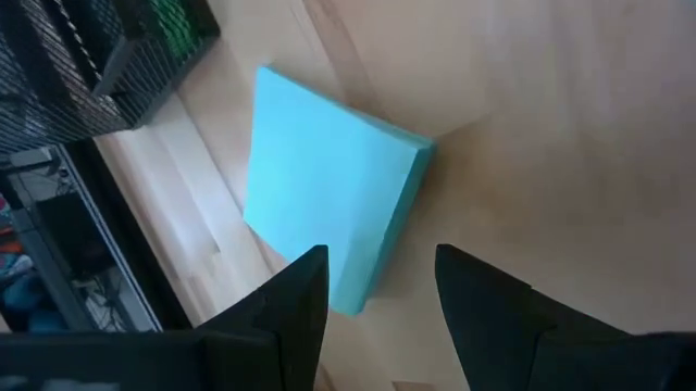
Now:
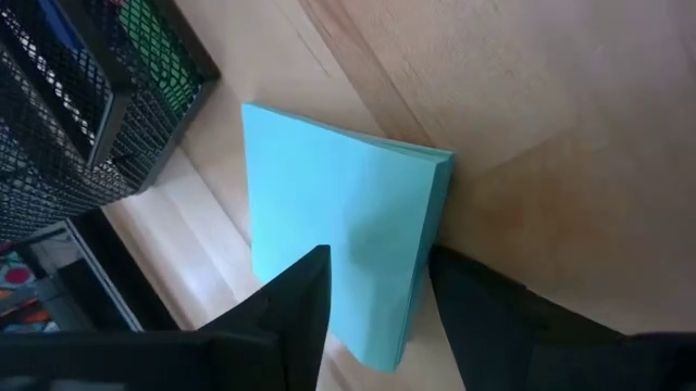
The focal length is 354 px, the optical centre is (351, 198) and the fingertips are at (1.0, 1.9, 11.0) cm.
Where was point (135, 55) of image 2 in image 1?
[145, 3]
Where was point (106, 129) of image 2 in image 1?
[113, 67]
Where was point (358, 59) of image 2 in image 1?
[337, 39]
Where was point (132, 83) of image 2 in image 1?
[140, 27]
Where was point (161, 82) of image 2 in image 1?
[166, 30]
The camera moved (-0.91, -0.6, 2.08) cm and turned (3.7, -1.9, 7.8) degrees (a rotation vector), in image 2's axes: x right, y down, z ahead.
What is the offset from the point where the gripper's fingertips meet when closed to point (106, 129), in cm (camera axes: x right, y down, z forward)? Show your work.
Match in image 1: (113, 67)
Lens distortion: small
With the camera's turn undone = (113, 67) rotated by (-3.7, 1.9, -7.8) degrees = (120, 126)
Disparity in x = 120 − 106 = 14 px
Pixels from centre = 120 − 351 = -231 px
Depth = (focal length × move right − pixels from centre × move ahead) ÷ disparity = (354 × (-0.91) − (-231) × 2.08) ÷ 14 = (-322.14 − (-480.48)) ÷ 14 = 158.34 ÷ 14 = 11.3 cm
Right of the camera = (x − centre x) × depth ÷ focal length = (106 − 351) × 11.3 ÷ 354 = -7.8 cm
Down from the camera = (y − centre y) × depth ÷ focal length = (129 − 198) × 11.3 ÷ 354 = -2.2 cm
Offset = (right, down, depth) − fingertips = (-7.8, -2.2, 11.3) − (1.0, 1.9, 11.0) = (-8.8, -4.1, 0.3) cm
Is that point where the fingertips would close? no
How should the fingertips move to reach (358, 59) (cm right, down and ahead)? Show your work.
Match in image 1: (337, 39)
Lens distortion: small
With the camera's turn undone = (337, 39) rotated by (-3.7, 1.9, -7.8) degrees = (330, 68)
Disparity in x = 330 − 358 = -28 px
Pixels from centre = 330 − 351 = -21 px
Depth = (focal length × move right − pixels from centre × move ahead) ÷ disparity = (354 × (-0.91) − (-21) × 2.08) ÷ (-28) = (-322.14 − (-43.68)) ÷ (-28) = -278.46 ÷ (-28) = 9.9 cm
Right of the camera = (x − centre x) × depth ÷ focal length = (358 − 351) × 9.9 ÷ 354 = 0.2 cm
Down from the camera = (y − centre y) × depth ÷ focal length = (59 − 198) × 9.9 ÷ 354 = -3.9 cm
Offset = (right, down, depth) − fingertips = (0.2, -3.9, 9.9) − (1.0, 1.9, 11.0) = (-0.8, -5.8, -1.1) cm
Is that point where the fingertips would close? no
